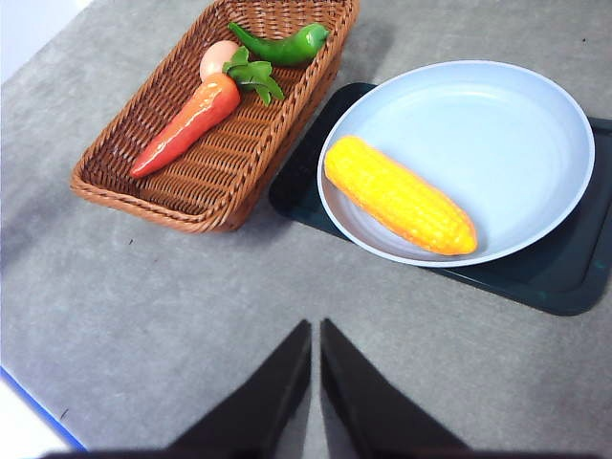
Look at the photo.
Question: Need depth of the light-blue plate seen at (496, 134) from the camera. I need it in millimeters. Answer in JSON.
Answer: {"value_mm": 351}

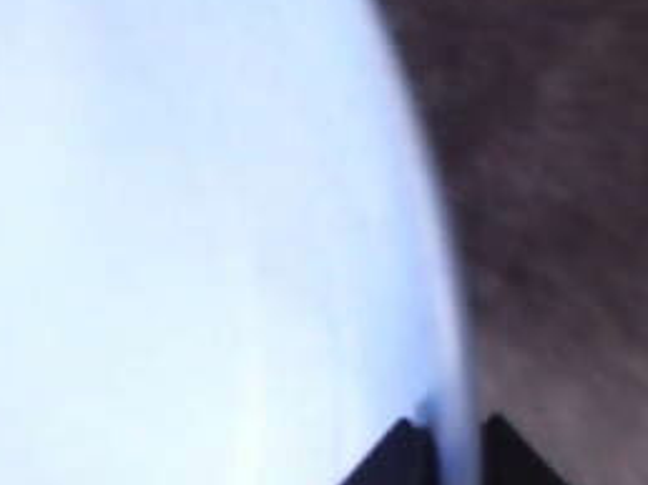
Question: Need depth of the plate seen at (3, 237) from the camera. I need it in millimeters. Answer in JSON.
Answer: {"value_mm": 181}

